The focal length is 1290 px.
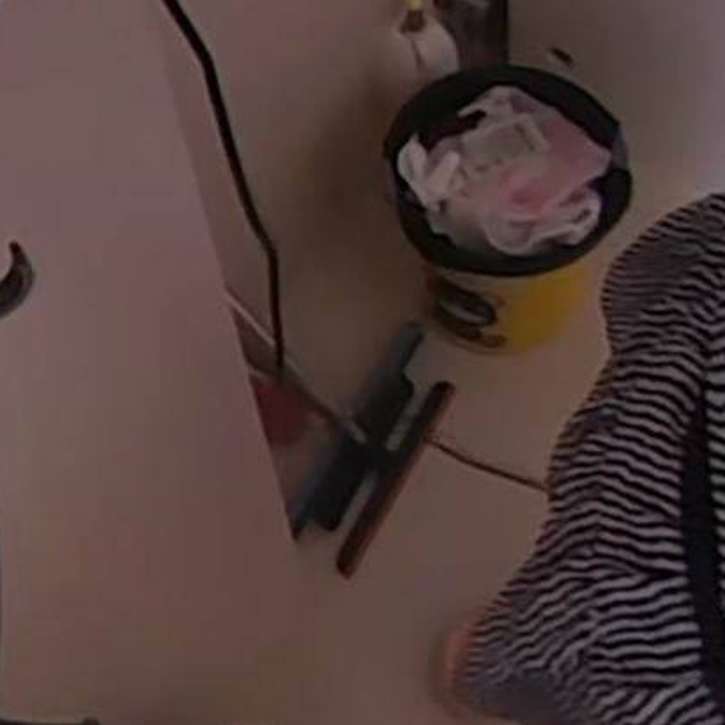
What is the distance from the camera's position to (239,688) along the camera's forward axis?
1.46 m

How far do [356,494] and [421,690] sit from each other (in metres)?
0.24

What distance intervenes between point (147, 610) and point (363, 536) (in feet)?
0.97

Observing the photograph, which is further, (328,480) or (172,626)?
(328,480)

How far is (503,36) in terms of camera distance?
167.5cm

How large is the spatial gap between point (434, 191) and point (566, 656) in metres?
0.97

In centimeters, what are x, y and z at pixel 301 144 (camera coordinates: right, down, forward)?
(-7.5, -26.8, 157.4)

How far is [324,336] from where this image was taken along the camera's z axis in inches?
64.27

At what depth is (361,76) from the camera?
1.56 meters

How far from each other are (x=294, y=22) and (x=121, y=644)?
28.99 inches

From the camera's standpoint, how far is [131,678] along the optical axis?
1.39 meters

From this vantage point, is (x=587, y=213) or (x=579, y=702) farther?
(x=587, y=213)

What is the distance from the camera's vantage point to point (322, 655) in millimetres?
1514

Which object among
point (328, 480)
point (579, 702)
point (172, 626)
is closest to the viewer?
point (579, 702)

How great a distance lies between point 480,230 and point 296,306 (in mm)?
275

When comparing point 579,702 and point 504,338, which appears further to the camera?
point 504,338

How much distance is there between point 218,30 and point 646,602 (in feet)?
3.74

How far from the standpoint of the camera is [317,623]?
152.6 cm

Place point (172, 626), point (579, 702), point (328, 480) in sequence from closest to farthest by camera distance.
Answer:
1. point (579, 702)
2. point (172, 626)
3. point (328, 480)

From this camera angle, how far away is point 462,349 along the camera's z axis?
1666mm

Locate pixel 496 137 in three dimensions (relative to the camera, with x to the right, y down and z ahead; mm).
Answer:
(162, -273, 1549)

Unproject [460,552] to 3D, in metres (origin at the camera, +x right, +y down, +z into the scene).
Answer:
(0.121, 0.234, 1.610)

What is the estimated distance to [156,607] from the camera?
140.7 cm
